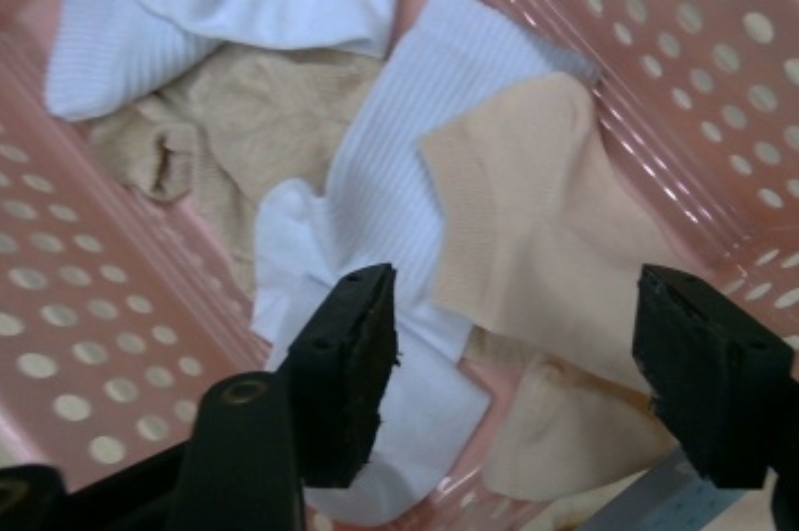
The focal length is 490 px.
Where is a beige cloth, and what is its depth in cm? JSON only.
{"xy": [241, 129], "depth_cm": 17.5}
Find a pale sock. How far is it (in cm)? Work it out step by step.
Location: (347, 25)
Edges: (183, 29), (390, 29)
Size in the image = 390 − 183 = 207 px
Real size ≈ 7.3 cm
Depth = focal length × real size ÷ size in the image = 490 × 7.3 ÷ 207 = 17.3 cm
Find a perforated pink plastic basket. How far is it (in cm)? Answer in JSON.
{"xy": [777, 140], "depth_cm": 14.2}
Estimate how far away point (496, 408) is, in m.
0.190
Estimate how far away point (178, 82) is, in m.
0.189
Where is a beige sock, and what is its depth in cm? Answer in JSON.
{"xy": [552, 239], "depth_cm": 15.1}
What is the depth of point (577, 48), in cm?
18.4
